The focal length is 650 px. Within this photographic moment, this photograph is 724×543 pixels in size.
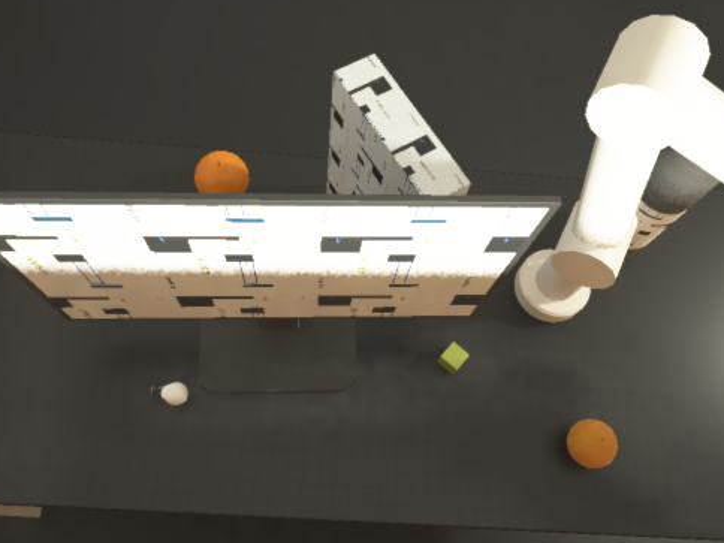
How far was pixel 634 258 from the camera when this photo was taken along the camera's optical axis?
102.7 cm

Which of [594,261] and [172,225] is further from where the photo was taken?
[594,261]

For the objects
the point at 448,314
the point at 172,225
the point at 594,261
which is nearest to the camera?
the point at 172,225

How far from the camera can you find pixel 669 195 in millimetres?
842

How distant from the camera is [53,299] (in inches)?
29.79

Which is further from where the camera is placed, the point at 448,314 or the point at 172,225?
the point at 448,314

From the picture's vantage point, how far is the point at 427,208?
573 mm

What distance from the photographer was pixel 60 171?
1.005m

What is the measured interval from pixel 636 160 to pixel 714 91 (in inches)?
3.52

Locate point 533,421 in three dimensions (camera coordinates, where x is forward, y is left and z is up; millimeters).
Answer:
(916, -242, -212)

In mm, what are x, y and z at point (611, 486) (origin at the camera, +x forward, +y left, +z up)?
(890, -342, -296)

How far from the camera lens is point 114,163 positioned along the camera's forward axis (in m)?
1.017

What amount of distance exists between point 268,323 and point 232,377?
89 millimetres

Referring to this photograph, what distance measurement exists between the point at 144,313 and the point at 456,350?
16.73 inches

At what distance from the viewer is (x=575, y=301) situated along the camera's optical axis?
0.952 m

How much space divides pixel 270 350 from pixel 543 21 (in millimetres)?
1582

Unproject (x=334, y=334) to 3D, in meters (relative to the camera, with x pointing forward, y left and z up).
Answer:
(0.931, 0.040, -0.091)

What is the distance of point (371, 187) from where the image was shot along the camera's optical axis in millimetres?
813

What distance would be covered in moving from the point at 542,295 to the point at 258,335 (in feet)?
1.372

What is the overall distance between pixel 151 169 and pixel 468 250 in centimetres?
58.4

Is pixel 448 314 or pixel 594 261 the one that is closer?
pixel 594 261

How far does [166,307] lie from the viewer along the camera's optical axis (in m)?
0.795

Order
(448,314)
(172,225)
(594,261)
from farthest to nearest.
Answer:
(448,314) > (594,261) > (172,225)
